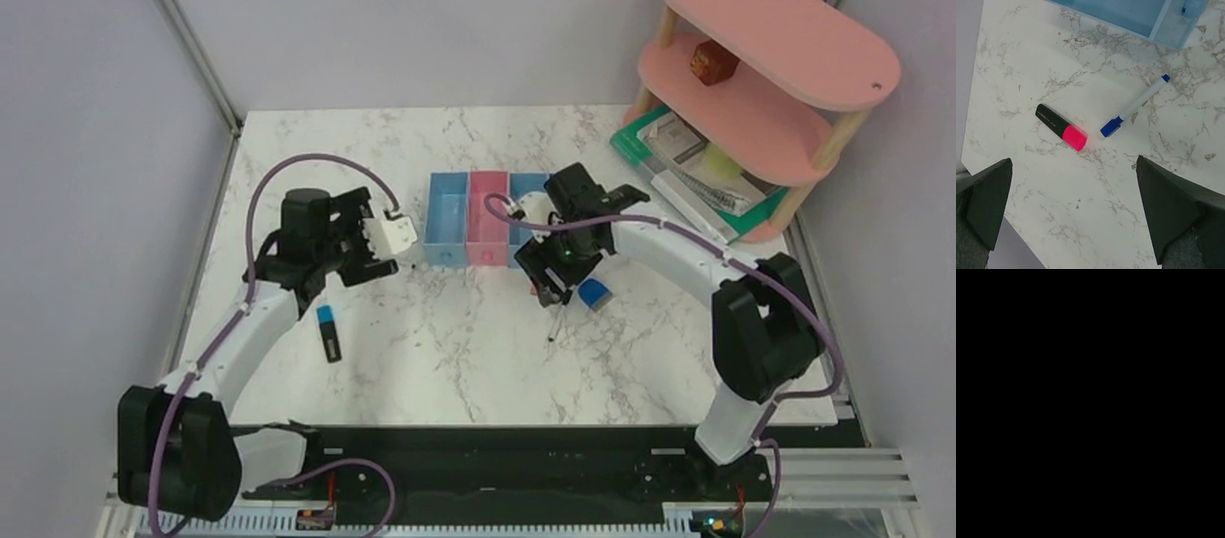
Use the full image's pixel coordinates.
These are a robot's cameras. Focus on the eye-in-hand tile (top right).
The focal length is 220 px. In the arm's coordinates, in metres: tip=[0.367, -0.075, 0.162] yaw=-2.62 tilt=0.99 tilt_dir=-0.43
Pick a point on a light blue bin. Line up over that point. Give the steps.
Light blue bin: at (1135, 13)
Going straight down, the gripper lands at: (1156, 138)
Error right in the picture ≈ -0.028 m
Error up in the picture ≈ 0.143 m
Picture right, in the arm's axes = (cos(yaw), sin(yaw)) = (cos(-2.62), sin(-2.62)) = (-0.867, -0.498)
Picture up, in the arm's axes = (-sin(yaw), cos(yaw)) = (0.498, -0.867)
Move = error right × picture right + error up × picture up = -0.028 × (-0.867, -0.498) + 0.143 × (0.498, -0.867) = (0.095, -0.110) m
New position = tip + move = (0.367, -0.075) + (0.095, -0.110) = (0.462, -0.185) m
Length of the move = √(0.095² + (-0.110)²) = 0.145 m
Lined up already (within 0.02 m)? 0.145 ≥ 0.02, so no
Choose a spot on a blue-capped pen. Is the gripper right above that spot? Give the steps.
Blue-capped pen: at (1135, 107)
Going straight down, the gripper lands at: (1156, 138)
Error right in the picture ≈ -0.025 m
Error up in the picture ≈ 0.036 m
Picture right, in the arm's axes = (cos(yaw), sin(yaw)) = (cos(-2.62), sin(-2.62)) = (-0.867, -0.498)
Picture up, in the arm's axes = (-sin(yaw), cos(yaw)) = (0.498, -0.867)
Move = error right × picture right + error up × picture up = -0.025 × (-0.867, -0.498) + 0.036 × (0.498, -0.867) = (0.040, -0.019) m
New position = tip + move = (0.367, -0.075) + (0.040, -0.019) = (0.407, -0.094) m
Length of the move = √(0.040² + (-0.019)²) = 0.044 m
Lined up (within 0.02 m)? 0.044 ≥ 0.02, so no
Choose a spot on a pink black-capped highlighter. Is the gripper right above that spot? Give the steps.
Pink black-capped highlighter: at (1061, 135)
Going straight down, the gripper lands at: (1156, 138)
Error right in the picture ≈ -0.136 m
Error up in the picture ≈ -0.005 m
Picture right, in the arm's axes = (cos(yaw), sin(yaw)) = (cos(-2.62), sin(-2.62)) = (-0.867, -0.498)
Picture up, in the arm's axes = (-sin(yaw), cos(yaw)) = (0.498, -0.867)
Move = error right × picture right + error up × picture up = -0.136 × (-0.867, -0.498) + (-0.005) × (0.498, -0.867) = (0.115, 0.072) m
New position = tip + move = (0.367, -0.075) + (0.115, 0.072) = (0.482, -0.003) m
Length of the move = √(0.115² + 0.072²) = 0.136 m
Lined up (within 0.02 m)? 0.136 ≥ 0.02, so no
